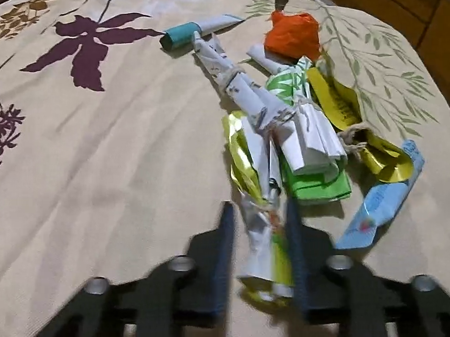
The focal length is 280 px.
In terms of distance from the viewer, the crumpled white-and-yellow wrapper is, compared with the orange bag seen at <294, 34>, closer.
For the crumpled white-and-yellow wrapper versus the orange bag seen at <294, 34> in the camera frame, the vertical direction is down.
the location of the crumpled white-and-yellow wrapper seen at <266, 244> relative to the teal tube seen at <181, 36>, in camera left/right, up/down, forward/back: 2.4 inches right, 4.7 inches down and 3.8 inches back
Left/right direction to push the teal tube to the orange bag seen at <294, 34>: right.
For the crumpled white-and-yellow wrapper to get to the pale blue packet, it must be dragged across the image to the right.
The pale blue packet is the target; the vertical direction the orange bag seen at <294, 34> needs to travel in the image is down.
